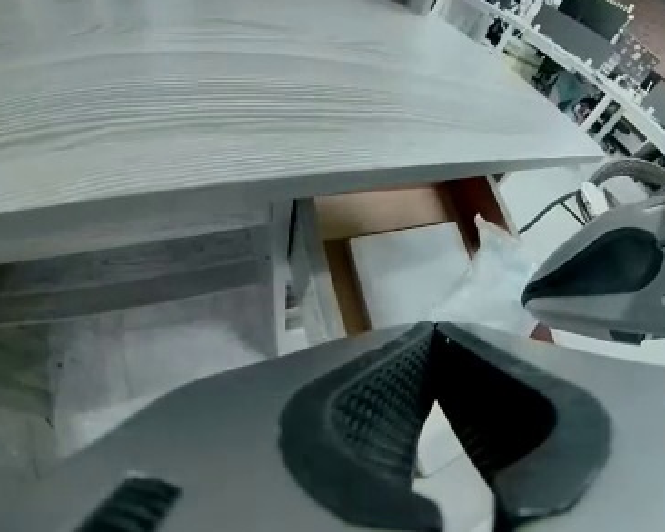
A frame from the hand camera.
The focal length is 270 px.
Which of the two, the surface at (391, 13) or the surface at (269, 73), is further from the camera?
surface at (391, 13)
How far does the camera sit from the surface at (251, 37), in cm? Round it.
13
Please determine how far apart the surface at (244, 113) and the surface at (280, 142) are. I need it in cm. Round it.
2
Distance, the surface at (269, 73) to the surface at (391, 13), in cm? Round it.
25
